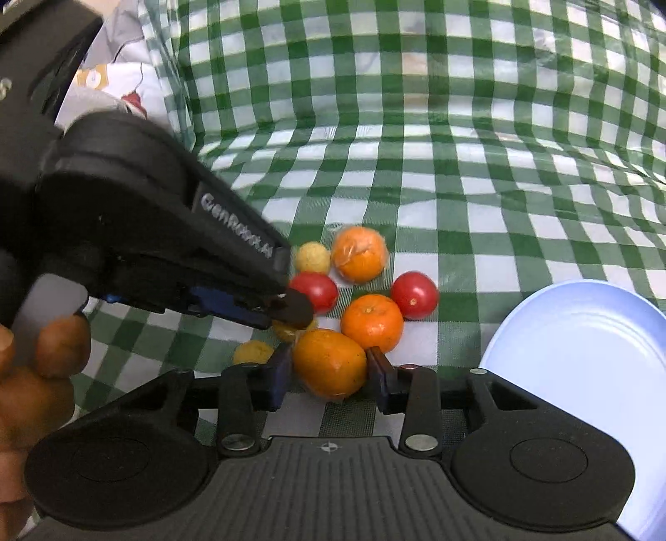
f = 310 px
Estimate the red tomato at (415, 291)'s real width, not how big it looks in the image.
0.027 m.

Along the viewing direction, how far away is the orange at (373, 320)?
0.172 m.

For this image, determine the depth of the checked cloth.
0.322 m.

Need depth of the red tomato at (415, 291) from the camera.
0.184 m.

Measure the straight-line distance from the orange at (373, 320) to the plate at (583, 344).
0.145 m.

